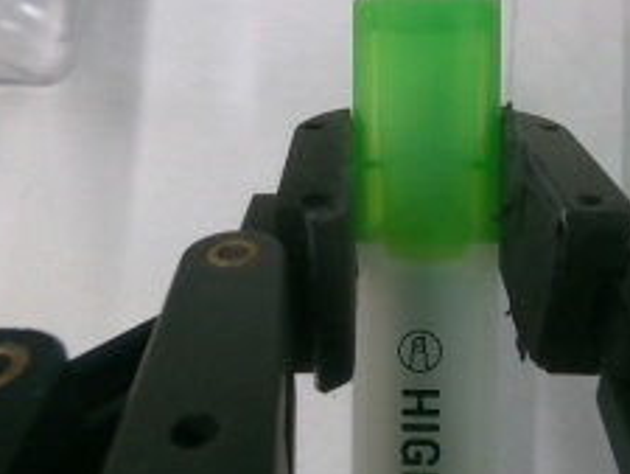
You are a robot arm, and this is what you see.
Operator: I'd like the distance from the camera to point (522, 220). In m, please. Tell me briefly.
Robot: In this image, the depth of point (522, 220) is roughly 0.089 metres.
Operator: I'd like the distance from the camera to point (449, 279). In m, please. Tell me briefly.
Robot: In this image, the depth of point (449, 279) is roughly 0.093 metres.
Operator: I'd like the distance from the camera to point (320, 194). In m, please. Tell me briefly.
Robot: In this image, the depth of point (320, 194) is roughly 0.084 metres.
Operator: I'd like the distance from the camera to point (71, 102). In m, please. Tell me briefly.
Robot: In this image, the depth of point (71, 102) is roughly 0.178 metres.
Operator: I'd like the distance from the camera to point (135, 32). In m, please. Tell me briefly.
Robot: In this image, the depth of point (135, 32) is roughly 0.176 metres.
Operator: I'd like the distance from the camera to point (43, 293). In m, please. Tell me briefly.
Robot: In this image, the depth of point (43, 293) is roughly 0.174 metres.
